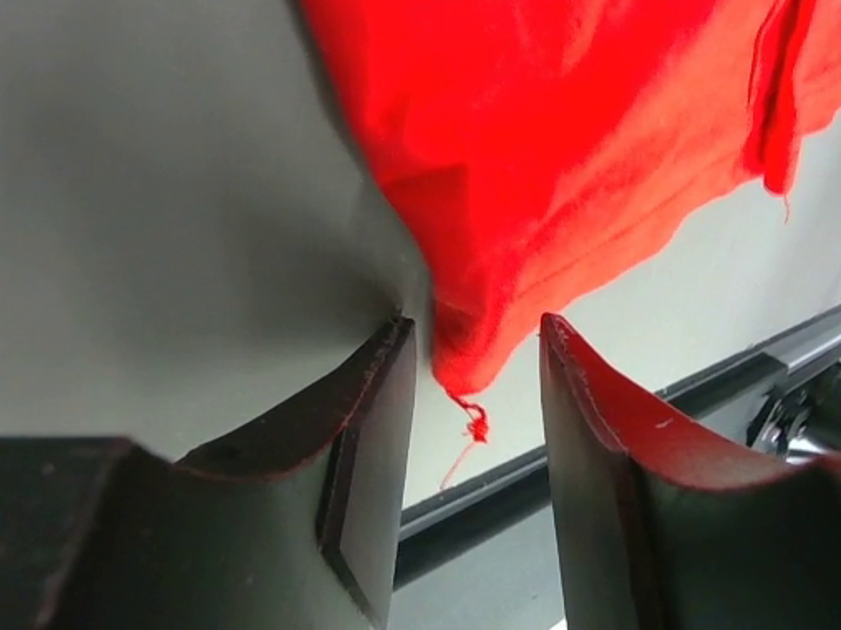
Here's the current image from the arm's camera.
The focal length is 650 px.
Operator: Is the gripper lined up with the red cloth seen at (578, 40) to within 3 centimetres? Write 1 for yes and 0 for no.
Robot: 0
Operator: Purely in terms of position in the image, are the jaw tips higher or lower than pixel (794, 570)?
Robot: higher
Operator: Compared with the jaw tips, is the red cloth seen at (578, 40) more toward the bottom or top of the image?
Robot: top
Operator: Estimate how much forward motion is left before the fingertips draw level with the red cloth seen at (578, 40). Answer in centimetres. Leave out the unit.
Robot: 3.5
